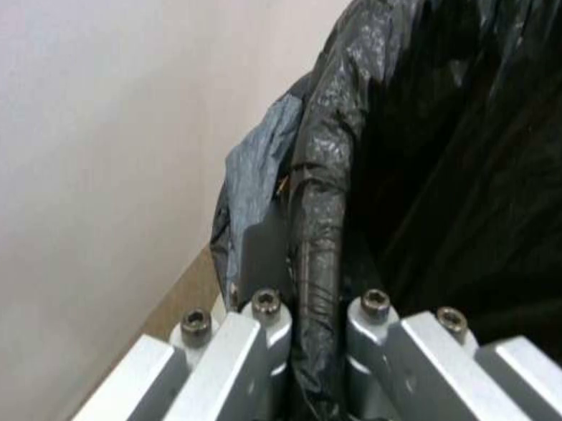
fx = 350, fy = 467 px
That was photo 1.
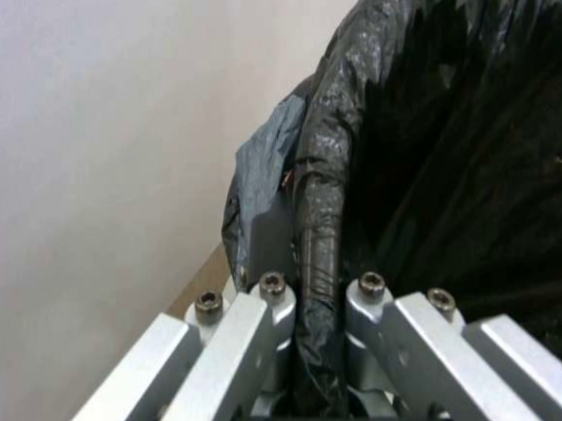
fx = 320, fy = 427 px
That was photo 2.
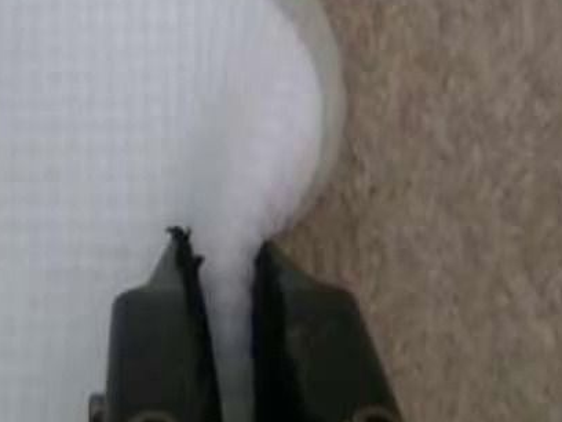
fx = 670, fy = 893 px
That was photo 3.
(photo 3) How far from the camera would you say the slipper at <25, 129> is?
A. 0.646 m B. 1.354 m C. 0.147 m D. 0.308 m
C. 0.147 m
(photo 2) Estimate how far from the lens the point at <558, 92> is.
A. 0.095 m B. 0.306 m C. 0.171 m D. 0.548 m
C. 0.171 m
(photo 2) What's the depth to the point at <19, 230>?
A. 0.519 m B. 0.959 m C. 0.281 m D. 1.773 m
C. 0.281 m
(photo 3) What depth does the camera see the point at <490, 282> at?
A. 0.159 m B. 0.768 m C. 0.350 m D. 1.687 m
A. 0.159 m
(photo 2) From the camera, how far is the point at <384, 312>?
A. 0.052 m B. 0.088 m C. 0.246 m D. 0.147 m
B. 0.088 m
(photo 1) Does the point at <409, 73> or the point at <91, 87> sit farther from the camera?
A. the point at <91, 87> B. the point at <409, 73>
A. the point at <91, 87>
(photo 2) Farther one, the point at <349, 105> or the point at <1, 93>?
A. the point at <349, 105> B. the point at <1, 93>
B. the point at <1, 93>
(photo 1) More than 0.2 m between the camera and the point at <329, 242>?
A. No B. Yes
A. No
